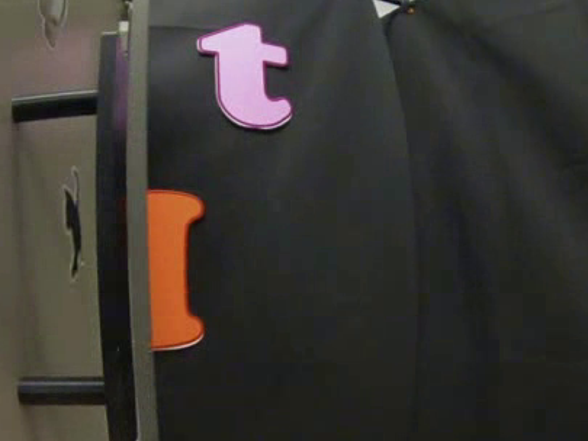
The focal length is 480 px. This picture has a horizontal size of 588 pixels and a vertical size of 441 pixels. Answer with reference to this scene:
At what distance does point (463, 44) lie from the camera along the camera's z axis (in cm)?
94.7

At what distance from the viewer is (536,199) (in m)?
0.791

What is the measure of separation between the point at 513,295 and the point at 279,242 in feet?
1.510

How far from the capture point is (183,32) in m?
0.907

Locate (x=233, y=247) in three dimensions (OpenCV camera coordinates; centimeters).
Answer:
(-11.2, 5.6, 84.9)

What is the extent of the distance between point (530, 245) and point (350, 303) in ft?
1.243

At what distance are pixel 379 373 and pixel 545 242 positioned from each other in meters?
0.444

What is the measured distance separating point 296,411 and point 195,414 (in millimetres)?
200

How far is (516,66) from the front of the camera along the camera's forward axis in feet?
2.734

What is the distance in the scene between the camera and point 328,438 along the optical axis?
83.3cm

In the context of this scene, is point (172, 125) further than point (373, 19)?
No

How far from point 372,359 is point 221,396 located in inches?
12.52

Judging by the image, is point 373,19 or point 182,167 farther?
point 373,19

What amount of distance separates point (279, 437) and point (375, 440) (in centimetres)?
21.8

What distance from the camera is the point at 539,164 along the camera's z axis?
79.0cm

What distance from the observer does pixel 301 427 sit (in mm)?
821

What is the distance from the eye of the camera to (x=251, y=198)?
881mm

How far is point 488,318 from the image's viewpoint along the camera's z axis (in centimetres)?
83.2

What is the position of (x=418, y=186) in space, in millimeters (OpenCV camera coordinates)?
(281, -95, 1024)

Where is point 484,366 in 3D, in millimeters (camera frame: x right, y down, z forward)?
(383, 295, 814)
